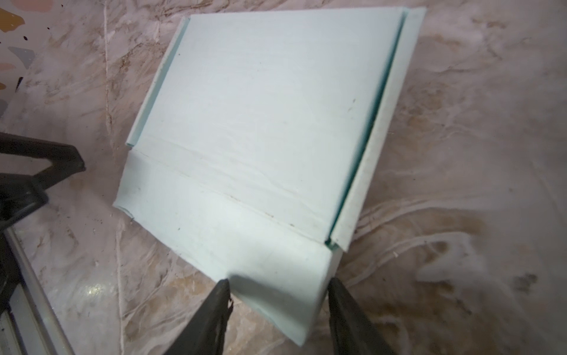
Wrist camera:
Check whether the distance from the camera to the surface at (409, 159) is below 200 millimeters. Yes
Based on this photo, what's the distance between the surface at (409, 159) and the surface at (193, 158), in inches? About 4.7 inches
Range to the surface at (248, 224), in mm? About 92 millimeters
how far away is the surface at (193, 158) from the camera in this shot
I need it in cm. About 11.4 centimeters
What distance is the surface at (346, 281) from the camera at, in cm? About 10.7 centimeters
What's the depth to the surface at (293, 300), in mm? About 81 millimeters
